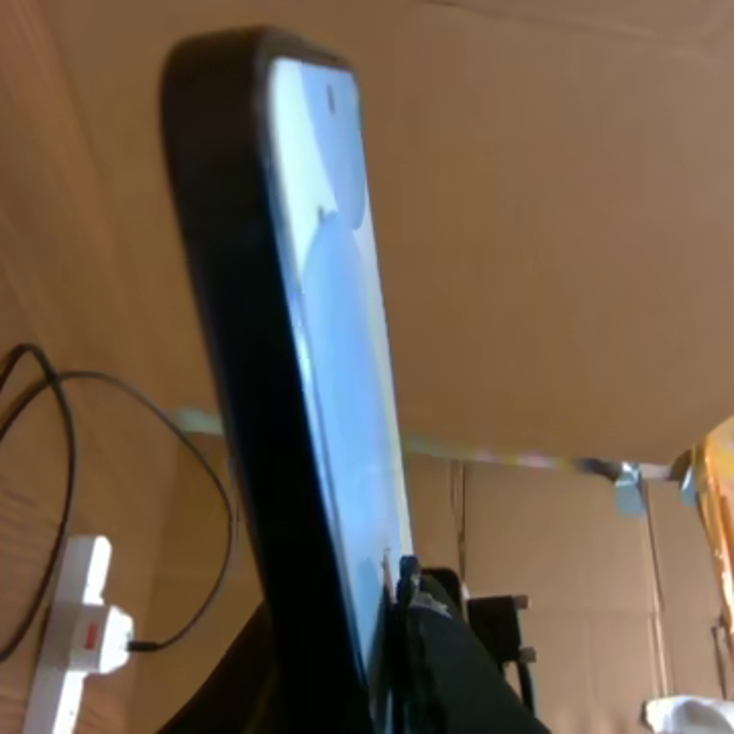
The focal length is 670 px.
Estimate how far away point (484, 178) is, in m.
0.53
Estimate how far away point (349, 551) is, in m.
0.06
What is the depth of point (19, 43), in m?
0.38
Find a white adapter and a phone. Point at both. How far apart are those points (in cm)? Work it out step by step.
White adapter: pixel (88, 628), depth ≈ 51.0 cm
Phone: pixel (259, 92), depth ≈ 4.8 cm
Difference across the image ≈ 30.4 cm
Depth difference = 51.0 - 4.8 = 46.2 cm
Straight-line distance = √(difference across the image² + depth difference²) = √(30.4² + 46.2²) = 55.3 cm
